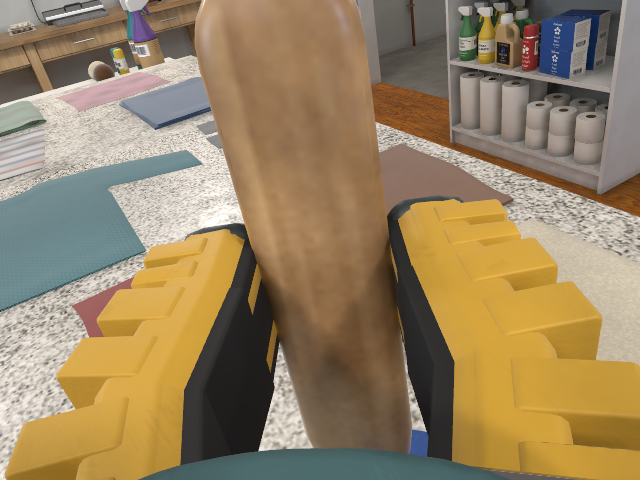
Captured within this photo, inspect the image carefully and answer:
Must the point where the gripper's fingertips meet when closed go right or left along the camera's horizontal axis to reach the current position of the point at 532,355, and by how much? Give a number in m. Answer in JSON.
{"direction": "right", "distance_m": 0.027}

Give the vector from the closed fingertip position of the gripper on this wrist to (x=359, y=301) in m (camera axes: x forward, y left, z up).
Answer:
(-0.002, -0.006, -0.001)

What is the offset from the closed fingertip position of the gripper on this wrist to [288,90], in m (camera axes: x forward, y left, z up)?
(-0.027, 0.008, 0.039)

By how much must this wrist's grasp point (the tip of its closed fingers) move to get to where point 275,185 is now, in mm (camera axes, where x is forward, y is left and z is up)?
(-17, 11, 23)

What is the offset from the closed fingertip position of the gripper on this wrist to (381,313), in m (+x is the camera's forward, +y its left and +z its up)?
(0.000, -0.012, -0.004)

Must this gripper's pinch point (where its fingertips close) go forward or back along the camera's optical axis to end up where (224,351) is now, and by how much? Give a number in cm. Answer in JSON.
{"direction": "back", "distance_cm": 2.9}

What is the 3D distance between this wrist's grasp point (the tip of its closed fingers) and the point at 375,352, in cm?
1.9

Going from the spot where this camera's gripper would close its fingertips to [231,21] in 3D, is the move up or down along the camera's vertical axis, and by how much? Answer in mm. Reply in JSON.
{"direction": "up", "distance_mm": 49}

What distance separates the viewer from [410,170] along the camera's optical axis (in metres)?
0.716

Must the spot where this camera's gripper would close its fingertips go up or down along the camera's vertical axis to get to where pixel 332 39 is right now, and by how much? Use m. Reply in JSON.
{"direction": "up", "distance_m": 0.046}

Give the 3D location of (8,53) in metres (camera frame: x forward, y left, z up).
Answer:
(2.893, 1.748, 1.046)

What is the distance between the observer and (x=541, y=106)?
7.728ft

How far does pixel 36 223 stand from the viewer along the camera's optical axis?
783 millimetres

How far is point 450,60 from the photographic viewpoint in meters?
2.657

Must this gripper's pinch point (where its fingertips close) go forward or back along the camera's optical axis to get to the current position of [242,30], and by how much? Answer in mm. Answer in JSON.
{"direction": "back", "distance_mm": 32}

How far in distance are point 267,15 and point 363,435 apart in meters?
0.108

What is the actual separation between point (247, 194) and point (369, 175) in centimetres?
2.5

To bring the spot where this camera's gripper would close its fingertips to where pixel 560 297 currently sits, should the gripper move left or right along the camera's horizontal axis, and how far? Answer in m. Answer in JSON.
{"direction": "right", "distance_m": 0.035}

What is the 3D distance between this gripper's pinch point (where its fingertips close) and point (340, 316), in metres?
0.005
